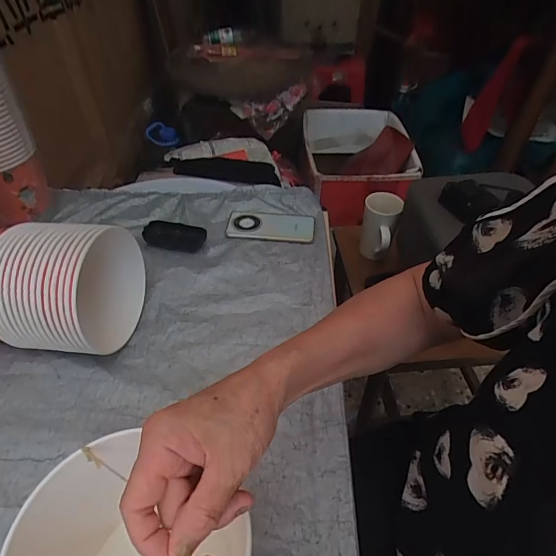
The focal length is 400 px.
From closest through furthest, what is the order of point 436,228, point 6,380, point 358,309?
1. point 358,309
2. point 6,380
3. point 436,228

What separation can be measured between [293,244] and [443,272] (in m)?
0.404

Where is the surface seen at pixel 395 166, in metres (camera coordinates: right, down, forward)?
(0.496, -0.471, 1.680)

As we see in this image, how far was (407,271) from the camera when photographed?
0.423 metres

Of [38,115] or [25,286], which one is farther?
[38,115]

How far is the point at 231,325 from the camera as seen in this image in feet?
1.907

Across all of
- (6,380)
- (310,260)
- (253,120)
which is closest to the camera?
(6,380)

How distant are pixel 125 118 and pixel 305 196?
0.773m

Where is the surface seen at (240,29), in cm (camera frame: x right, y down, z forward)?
(-15.8, -103.3, 165.0)

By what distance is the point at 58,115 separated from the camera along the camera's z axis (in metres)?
1.032

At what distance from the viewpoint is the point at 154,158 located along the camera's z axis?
1312 millimetres

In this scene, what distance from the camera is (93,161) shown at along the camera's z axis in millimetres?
1210

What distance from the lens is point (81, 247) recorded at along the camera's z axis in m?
0.456

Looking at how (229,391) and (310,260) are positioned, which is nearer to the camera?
(229,391)

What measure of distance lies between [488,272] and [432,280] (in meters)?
0.062

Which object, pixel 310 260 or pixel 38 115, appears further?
pixel 38 115

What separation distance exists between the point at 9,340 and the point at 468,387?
1.212 metres

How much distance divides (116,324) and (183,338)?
16.3cm

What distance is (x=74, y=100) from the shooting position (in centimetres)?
103.9

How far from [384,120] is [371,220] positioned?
142.0 centimetres

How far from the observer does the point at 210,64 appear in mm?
1408

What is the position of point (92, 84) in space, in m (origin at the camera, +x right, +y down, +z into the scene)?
(-0.500, -0.521, 1.069)

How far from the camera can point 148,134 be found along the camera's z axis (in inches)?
51.09
